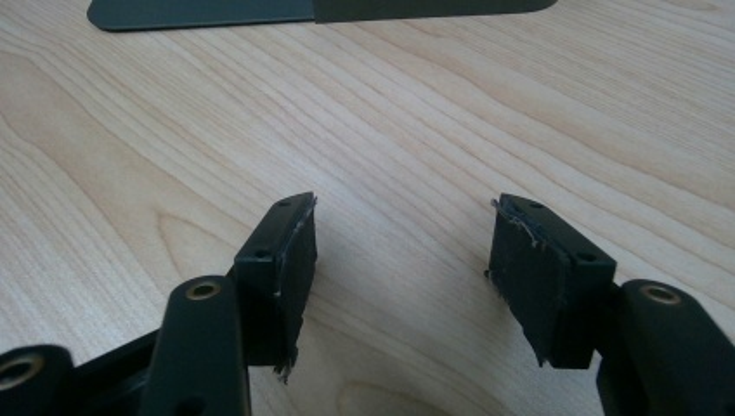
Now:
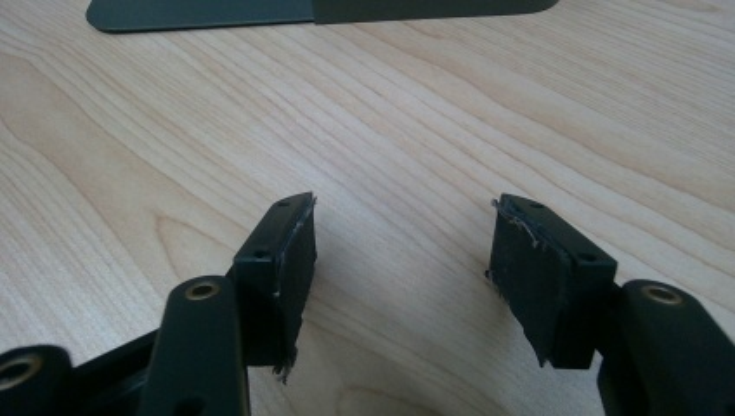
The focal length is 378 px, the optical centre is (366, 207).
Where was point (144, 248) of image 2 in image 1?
[146, 245]
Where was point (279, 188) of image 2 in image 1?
[280, 185]
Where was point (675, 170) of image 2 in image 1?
[674, 168]
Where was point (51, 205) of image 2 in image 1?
[52, 202]
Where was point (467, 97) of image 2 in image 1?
[467, 96]
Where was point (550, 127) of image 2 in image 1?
[549, 125]
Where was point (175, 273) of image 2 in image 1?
[177, 269]
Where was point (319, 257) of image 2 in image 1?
[320, 255]
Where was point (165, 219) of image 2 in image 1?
[166, 216]
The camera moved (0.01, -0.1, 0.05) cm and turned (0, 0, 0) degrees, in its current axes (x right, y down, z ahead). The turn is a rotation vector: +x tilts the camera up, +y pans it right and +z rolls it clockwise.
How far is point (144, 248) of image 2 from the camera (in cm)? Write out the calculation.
Same point in image 1: (146, 245)
Lens distortion: small
With the camera's turn undone = (146, 245) rotated by (0, 0, 0) degrees = (146, 245)
Disparity in y = 245 - 248 = -3 px, too small to triangulate
Estimated depth ≈ 11.2 cm
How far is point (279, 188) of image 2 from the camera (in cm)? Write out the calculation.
Same point in image 1: (280, 185)
Lens distortion: small
With the camera's turn undone = (280, 185) rotated by (0, 0, 0) degrees = (280, 185)
Disparity in y = 185 - 188 = -3 px, too small to triangulate
Estimated depth ≈ 12.2 cm
